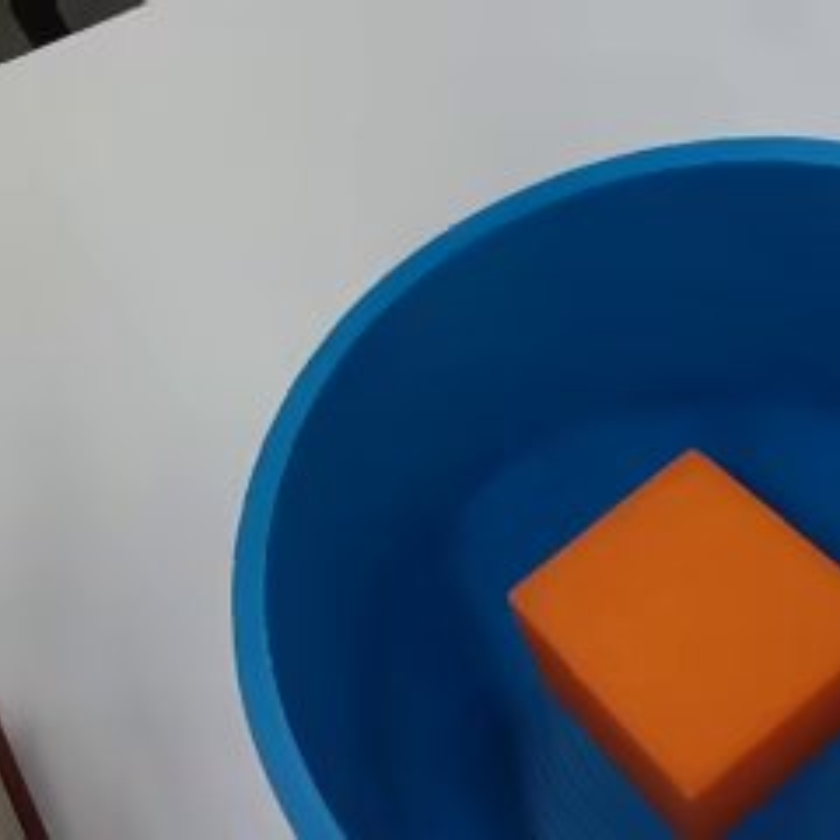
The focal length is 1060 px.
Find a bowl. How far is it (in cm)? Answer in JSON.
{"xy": [302, 439], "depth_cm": 20.9}
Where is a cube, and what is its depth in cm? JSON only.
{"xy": [701, 631], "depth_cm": 21.2}
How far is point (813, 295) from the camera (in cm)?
23.2
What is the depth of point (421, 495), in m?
0.261
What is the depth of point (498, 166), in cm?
36.7
